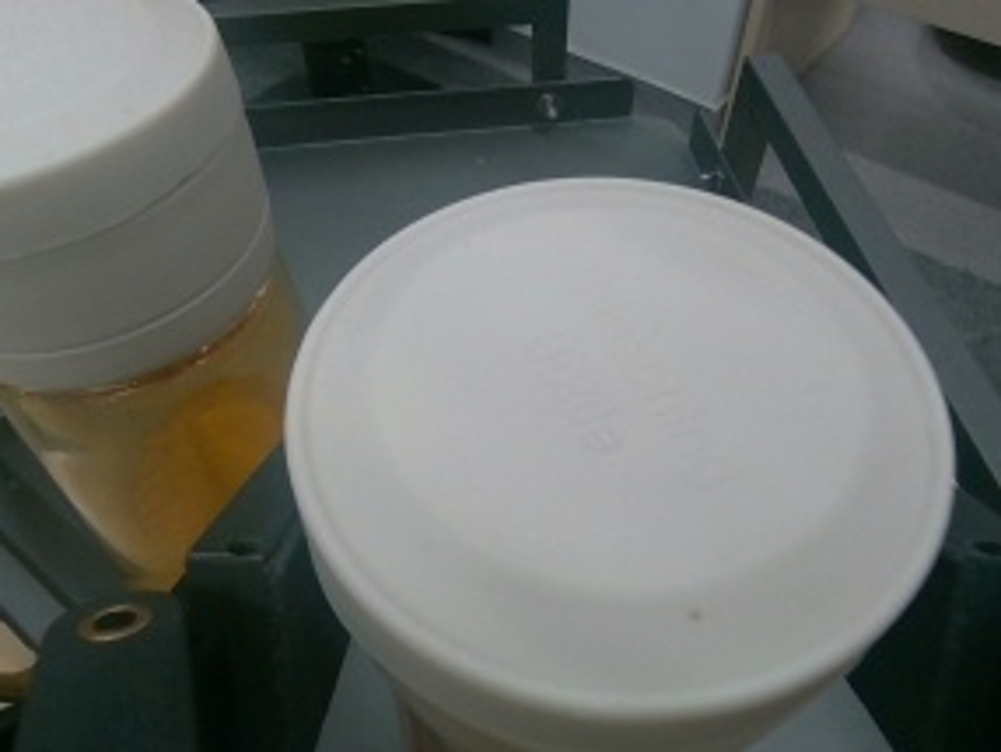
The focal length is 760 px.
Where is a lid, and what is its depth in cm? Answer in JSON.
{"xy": [621, 435], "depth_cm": 6.3}
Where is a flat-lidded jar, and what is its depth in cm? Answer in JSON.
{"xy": [15, 152], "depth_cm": 8.3}
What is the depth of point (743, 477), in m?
0.061
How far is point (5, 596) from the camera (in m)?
0.168
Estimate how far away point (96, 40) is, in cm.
9.6
